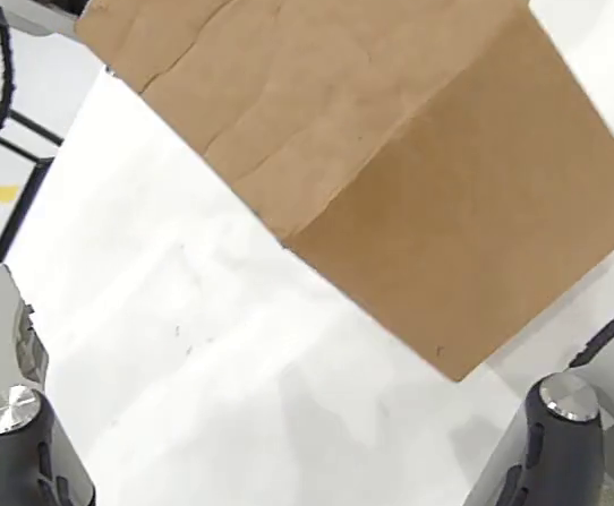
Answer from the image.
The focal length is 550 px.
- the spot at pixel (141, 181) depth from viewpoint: 48 cm.
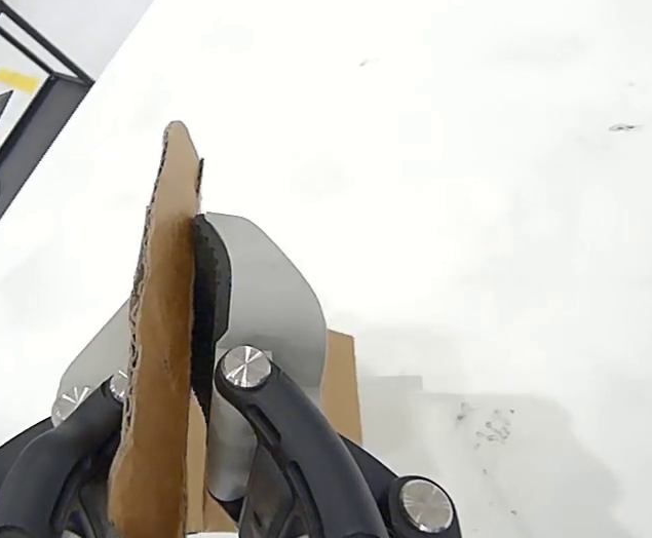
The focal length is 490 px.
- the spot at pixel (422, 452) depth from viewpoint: 27 cm.
